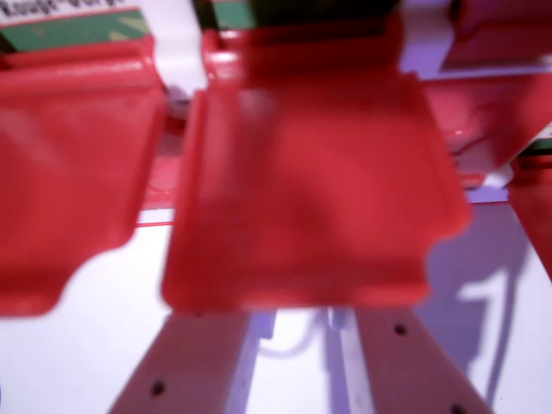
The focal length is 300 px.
What depth does the camera see the white worktop at (78, 363) at? -> 4.9 inches
If I'm looking through this camera, how far away is the point at (110, 277)? -> 4.3 inches
From the camera, how far is the point at (289, 370)? -> 4.9 inches
What distance separates the point at (149, 260) from the camera? -> 4.2 inches
